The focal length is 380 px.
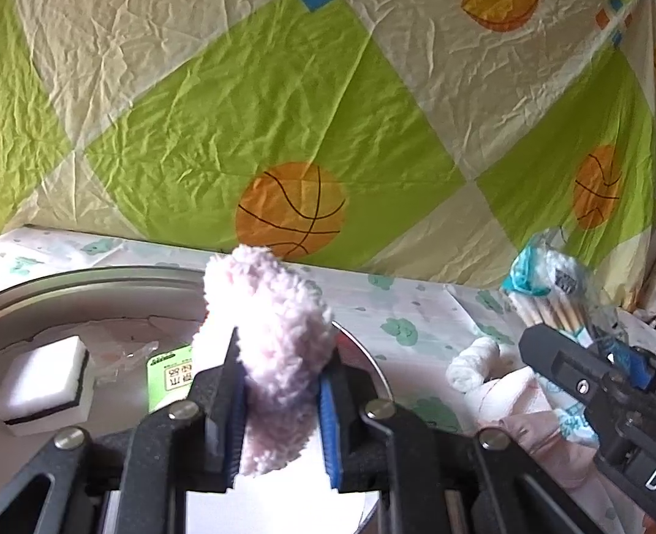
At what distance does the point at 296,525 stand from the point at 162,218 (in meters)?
0.438

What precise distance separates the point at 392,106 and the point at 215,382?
1.459 feet

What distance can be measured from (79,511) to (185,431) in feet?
0.098

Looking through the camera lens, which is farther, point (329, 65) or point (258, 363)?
point (329, 65)

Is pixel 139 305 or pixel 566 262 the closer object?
pixel 566 262

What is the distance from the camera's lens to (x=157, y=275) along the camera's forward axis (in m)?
0.287

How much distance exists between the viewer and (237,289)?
11.3 centimetres

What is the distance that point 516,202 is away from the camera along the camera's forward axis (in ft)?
1.788

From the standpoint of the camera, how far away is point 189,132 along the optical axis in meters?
0.431

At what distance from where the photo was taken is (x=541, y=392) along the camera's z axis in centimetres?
24.3

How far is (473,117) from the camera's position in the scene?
0.468m

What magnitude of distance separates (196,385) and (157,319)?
237mm

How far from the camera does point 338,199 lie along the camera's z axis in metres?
0.491

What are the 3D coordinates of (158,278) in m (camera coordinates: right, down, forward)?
(-0.139, 0.010, 0.287)

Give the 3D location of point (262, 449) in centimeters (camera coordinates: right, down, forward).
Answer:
(-1.8, 5.5, 10.2)

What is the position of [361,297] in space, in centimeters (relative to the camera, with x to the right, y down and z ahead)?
(4.3, 4.0, 48.2)

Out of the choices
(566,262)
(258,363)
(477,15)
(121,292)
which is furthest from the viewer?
(477,15)

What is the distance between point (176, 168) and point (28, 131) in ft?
0.830

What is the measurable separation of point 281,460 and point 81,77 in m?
0.523

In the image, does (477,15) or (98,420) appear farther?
(477,15)

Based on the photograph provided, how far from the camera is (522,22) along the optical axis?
421 millimetres

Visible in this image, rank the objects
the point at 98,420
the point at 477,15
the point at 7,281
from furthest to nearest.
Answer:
the point at 477,15, the point at 7,281, the point at 98,420

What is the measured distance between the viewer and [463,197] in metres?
0.521
